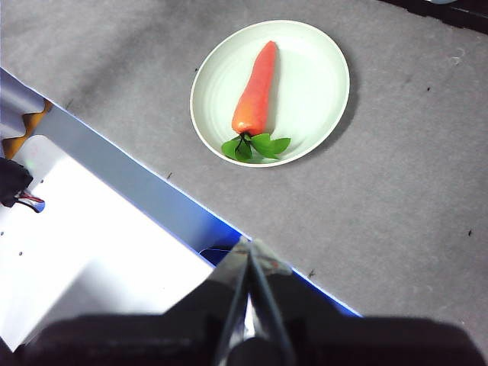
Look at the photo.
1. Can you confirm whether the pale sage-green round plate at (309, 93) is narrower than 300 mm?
Yes
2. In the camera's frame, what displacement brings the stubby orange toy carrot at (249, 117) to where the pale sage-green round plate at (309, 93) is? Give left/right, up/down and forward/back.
Right: 74 mm, up: 35 mm, forward: 27 mm
